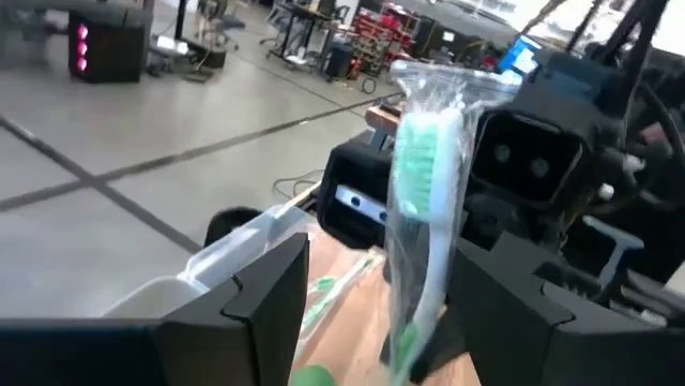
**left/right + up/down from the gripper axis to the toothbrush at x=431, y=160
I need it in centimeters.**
1.4 right, 3.2 up

